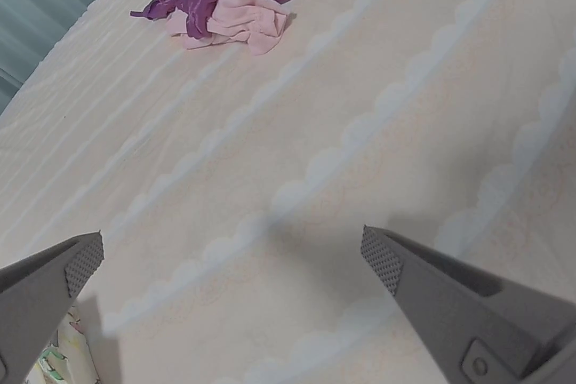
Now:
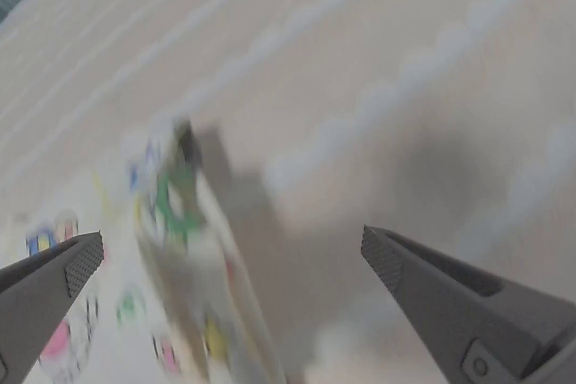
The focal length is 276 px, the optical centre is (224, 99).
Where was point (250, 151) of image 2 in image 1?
[116, 291]
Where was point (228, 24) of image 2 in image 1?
[122, 179]
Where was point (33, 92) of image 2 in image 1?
[21, 196]
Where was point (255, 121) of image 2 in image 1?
[120, 270]
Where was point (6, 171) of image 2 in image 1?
[3, 262]
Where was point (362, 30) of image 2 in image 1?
[189, 208]
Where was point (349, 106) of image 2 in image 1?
[165, 275]
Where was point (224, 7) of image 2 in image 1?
[124, 159]
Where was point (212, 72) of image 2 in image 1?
[107, 222]
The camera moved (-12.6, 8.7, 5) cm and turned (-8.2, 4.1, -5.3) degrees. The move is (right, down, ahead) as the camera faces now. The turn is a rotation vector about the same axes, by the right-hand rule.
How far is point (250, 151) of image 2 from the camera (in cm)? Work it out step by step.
In image 1: (116, 291)
Lens distortion: too large to triangulate
Depth ≈ 14.5 cm
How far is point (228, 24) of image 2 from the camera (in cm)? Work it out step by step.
In image 1: (122, 179)
Lens distortion: too large to triangulate
Depth ≈ 20.5 cm
